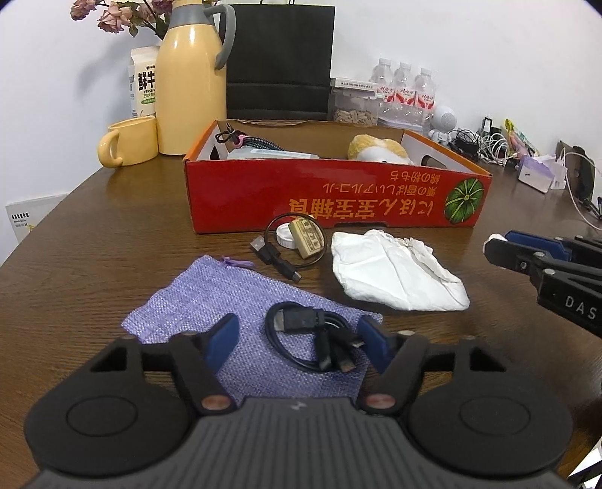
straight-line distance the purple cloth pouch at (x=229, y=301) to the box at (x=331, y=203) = 5.1 in.
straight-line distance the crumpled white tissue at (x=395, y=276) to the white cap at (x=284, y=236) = 4.0 in.
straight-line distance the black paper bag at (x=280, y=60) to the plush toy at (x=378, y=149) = 13.5 in.
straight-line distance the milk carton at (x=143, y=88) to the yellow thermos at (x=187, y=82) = 5.7 in.
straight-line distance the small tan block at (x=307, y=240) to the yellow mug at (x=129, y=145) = 15.7 in.
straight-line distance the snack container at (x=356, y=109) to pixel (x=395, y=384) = 24.9 in.
